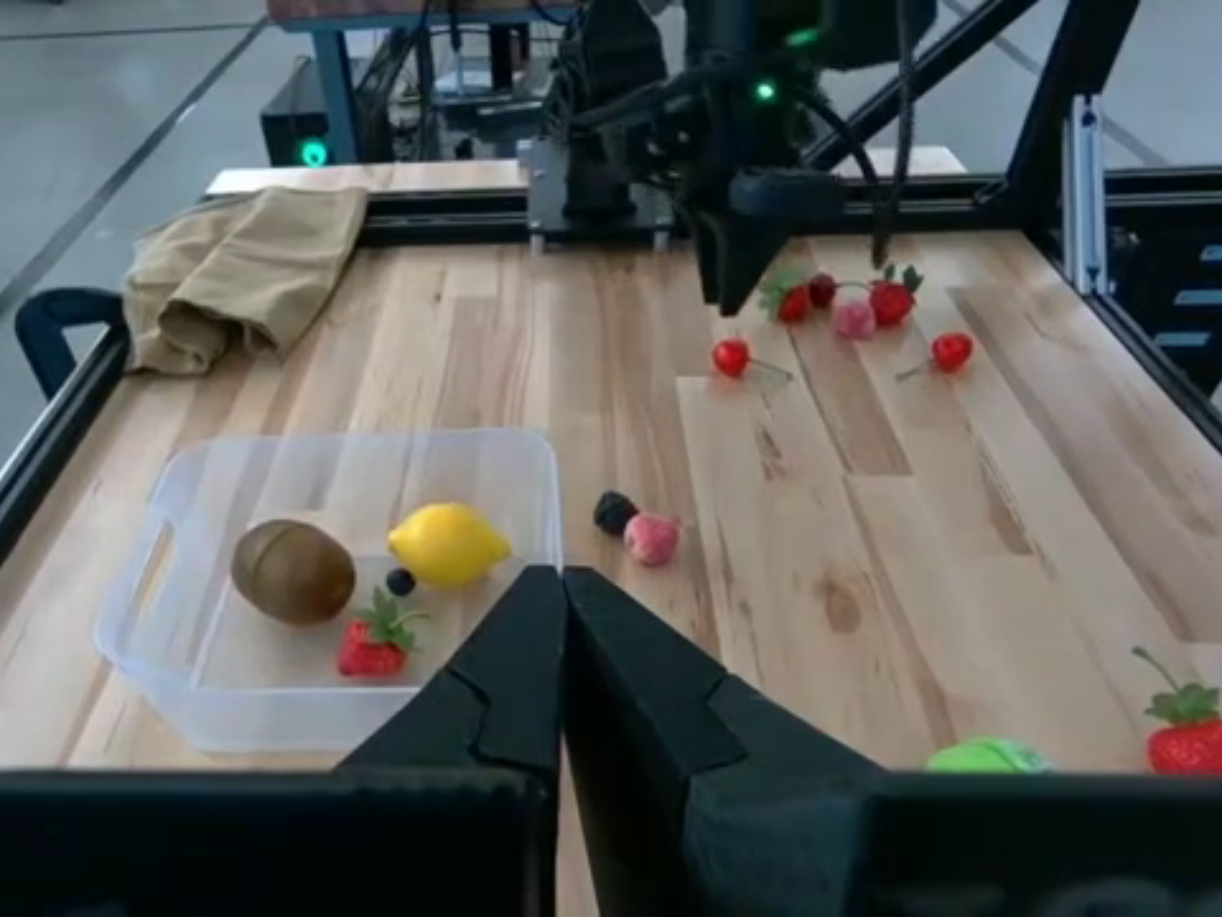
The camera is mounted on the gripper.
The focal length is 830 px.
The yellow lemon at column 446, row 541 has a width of 5 cm.
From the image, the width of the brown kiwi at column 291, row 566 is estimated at 6 cm.
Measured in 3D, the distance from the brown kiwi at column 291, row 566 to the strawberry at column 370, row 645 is 6 cm.
